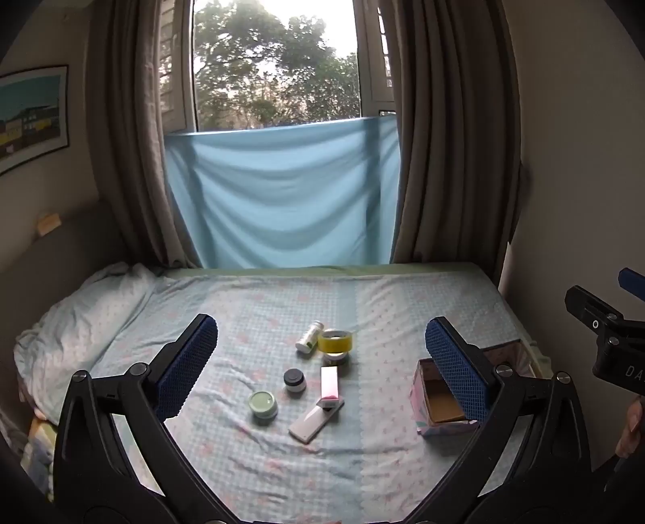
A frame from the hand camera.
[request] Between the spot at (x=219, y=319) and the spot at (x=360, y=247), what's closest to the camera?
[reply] The spot at (x=219, y=319).
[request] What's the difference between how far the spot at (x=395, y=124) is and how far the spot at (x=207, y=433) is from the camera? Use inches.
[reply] About 22.3 in.
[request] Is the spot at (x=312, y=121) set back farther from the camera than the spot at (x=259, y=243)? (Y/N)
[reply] N.
